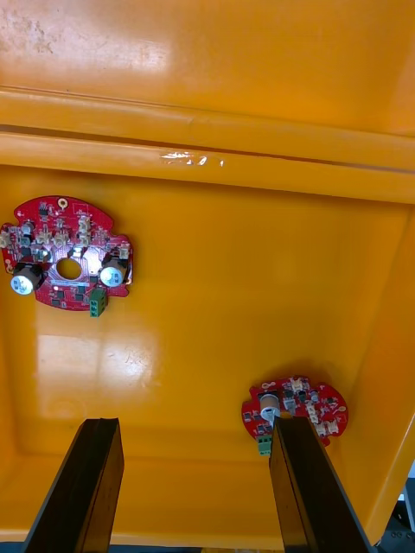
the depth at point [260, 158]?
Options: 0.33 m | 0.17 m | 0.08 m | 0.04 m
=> 0.17 m
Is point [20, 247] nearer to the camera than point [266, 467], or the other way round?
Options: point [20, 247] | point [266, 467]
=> point [20, 247]
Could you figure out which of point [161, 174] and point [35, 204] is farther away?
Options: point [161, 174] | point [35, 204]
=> point [35, 204]
